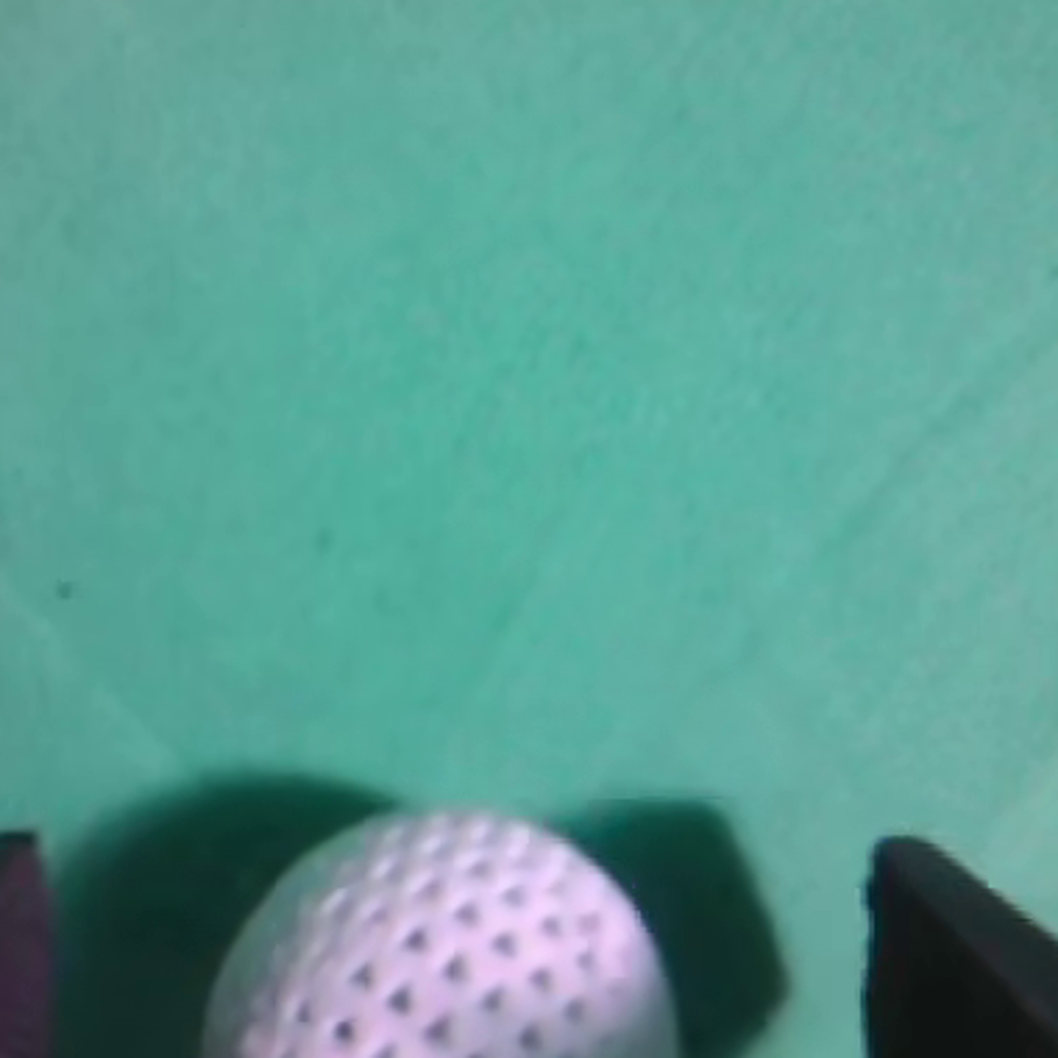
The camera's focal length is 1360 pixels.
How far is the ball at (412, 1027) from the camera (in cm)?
11.8
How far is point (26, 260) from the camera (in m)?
0.162
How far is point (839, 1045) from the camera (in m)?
0.100
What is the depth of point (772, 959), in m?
0.150
